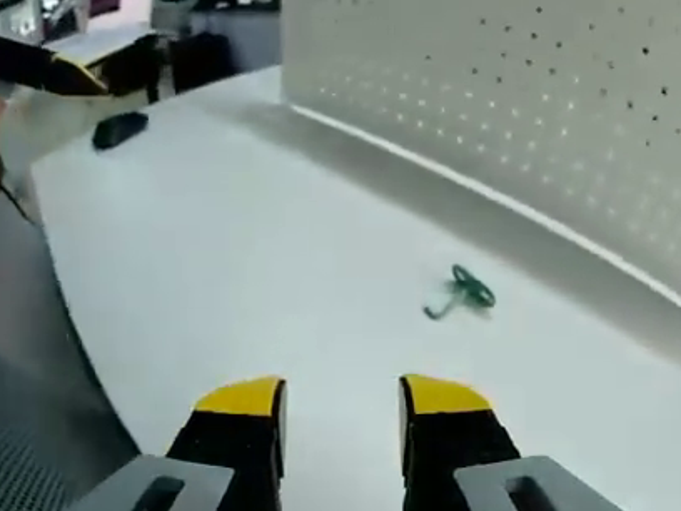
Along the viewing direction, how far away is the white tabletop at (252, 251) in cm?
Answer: 29.0 cm
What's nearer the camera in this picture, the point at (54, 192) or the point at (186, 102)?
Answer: The point at (54, 192)
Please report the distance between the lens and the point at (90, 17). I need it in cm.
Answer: 62.4 cm
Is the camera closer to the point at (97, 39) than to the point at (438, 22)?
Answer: No
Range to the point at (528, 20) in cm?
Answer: 22.6 cm
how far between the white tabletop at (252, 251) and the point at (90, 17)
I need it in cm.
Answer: 94.5 cm
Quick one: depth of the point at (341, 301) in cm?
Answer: 25.6 cm
